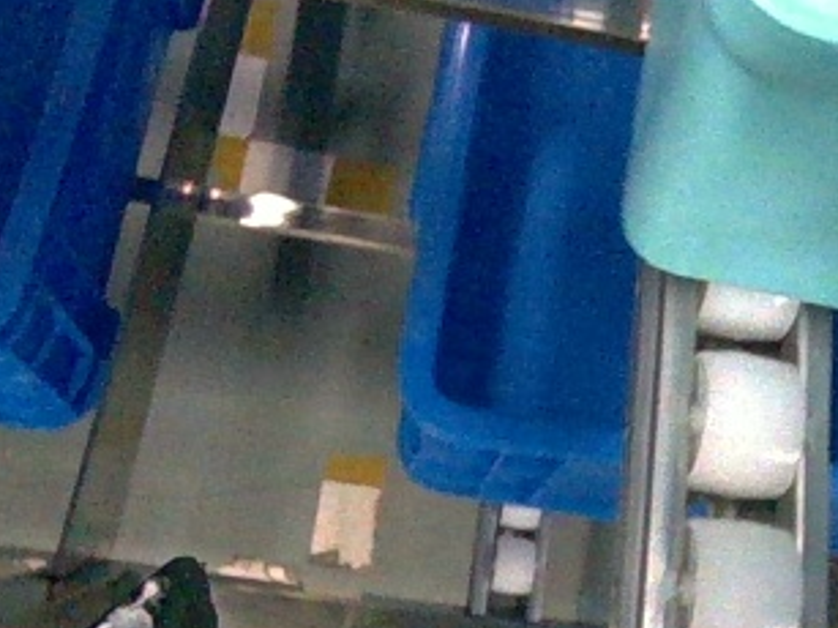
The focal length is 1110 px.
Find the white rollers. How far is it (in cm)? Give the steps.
Location: (735, 596)
Edge pixels: (680, 596), (797, 600)
Span in pixels = sqrt((797 - 680)**2 + (600 - 596)**2) = 117 px
Real span ~ 2.4 cm
Distance from the camera = focal length * real span / span in pixels = 1110 * 2.4 / 117 = 22.8 cm
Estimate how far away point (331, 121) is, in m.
0.858
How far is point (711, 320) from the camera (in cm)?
24.6
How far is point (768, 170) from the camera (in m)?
0.180
